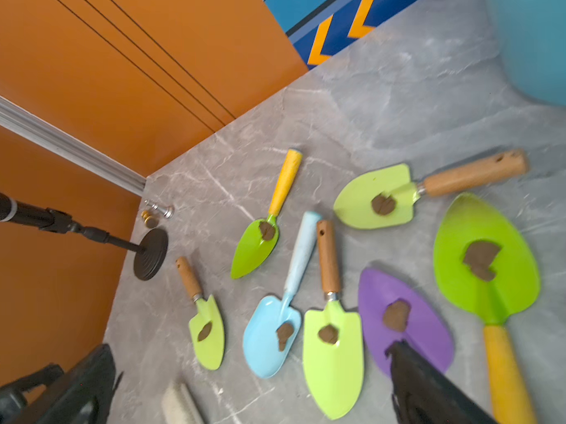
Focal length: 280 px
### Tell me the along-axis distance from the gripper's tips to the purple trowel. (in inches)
about 5.6 inches

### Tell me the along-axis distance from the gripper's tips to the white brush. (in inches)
about 5.9 inches

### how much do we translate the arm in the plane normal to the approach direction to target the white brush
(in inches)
left: 3.8 inches, then down: 12.9 inches

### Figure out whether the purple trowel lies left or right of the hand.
right

